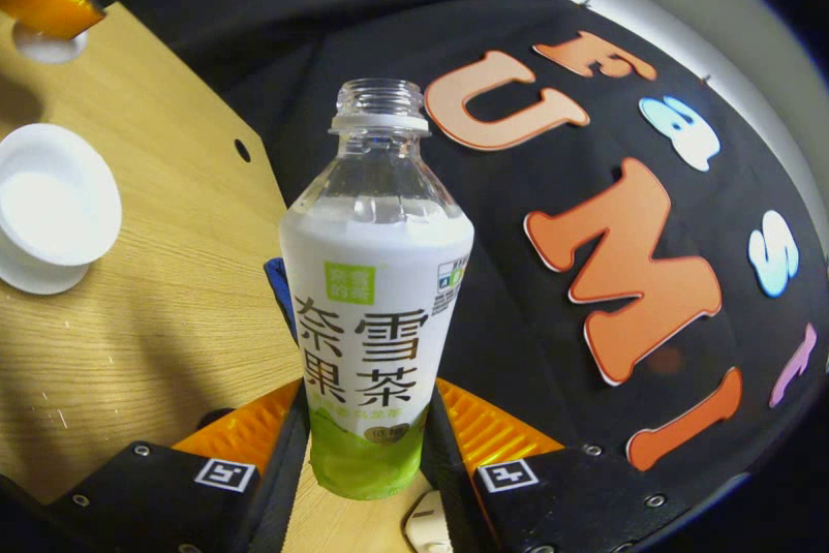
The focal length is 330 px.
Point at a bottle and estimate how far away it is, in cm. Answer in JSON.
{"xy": [374, 224], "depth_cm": 8.0}
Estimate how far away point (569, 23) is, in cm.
76.4
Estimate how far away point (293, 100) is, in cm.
78.9
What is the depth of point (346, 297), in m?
0.082
